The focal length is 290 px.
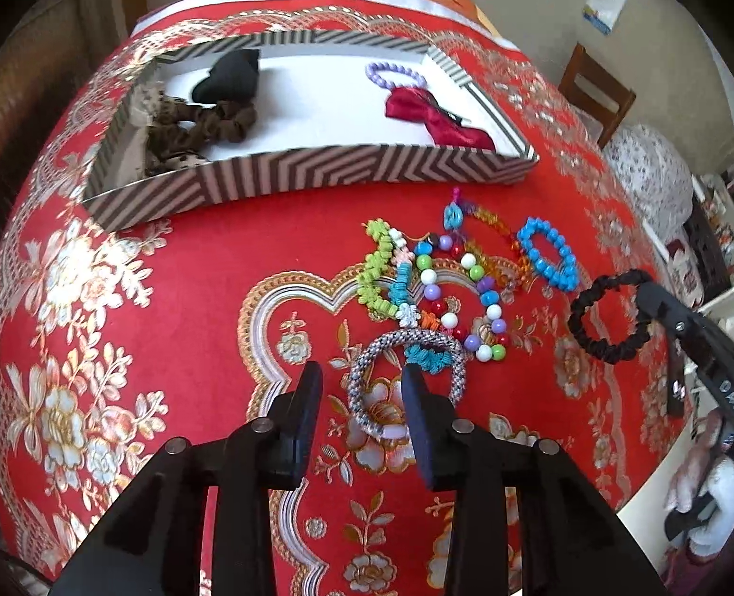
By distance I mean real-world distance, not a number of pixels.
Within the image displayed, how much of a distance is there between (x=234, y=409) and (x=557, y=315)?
0.217 m

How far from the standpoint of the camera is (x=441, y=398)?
0.311 ft

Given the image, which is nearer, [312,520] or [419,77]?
[312,520]

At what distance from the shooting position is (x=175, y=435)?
0.110m

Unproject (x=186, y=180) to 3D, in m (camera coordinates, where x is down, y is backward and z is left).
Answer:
(-0.062, -0.123, 0.094)

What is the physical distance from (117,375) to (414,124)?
281mm

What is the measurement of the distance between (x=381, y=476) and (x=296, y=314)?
0.303ft

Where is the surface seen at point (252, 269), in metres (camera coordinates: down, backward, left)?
(-0.015, -0.148, 0.061)

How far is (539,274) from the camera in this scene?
0.631 ft

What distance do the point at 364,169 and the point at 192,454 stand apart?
6.52 inches

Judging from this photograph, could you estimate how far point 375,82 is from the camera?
0.235 metres

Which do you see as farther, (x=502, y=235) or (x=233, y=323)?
(x=502, y=235)

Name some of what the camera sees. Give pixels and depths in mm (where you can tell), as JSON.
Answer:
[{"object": "red tablecloth", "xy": [174, 287], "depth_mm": 134}, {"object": "grey bracelet", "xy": [356, 385]}, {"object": "black scrunchie", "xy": [608, 322], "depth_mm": 200}, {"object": "striped box", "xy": [317, 170], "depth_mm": 154}]

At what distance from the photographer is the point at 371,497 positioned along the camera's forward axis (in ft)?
0.394

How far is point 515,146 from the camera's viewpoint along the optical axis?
0.690 feet

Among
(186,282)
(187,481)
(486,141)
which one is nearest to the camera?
(187,481)

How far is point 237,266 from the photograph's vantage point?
146 mm

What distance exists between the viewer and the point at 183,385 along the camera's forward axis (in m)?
0.119
